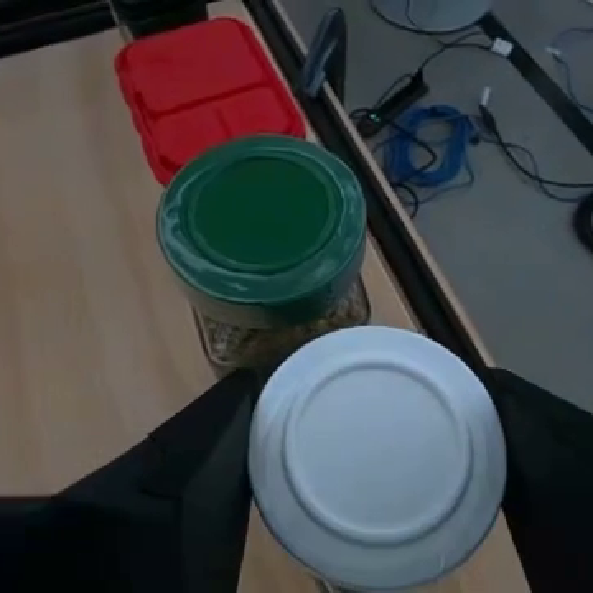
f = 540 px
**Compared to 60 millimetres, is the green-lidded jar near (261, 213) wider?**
no

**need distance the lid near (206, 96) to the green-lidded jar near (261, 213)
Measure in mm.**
72 millimetres

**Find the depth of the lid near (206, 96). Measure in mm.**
166 millimetres

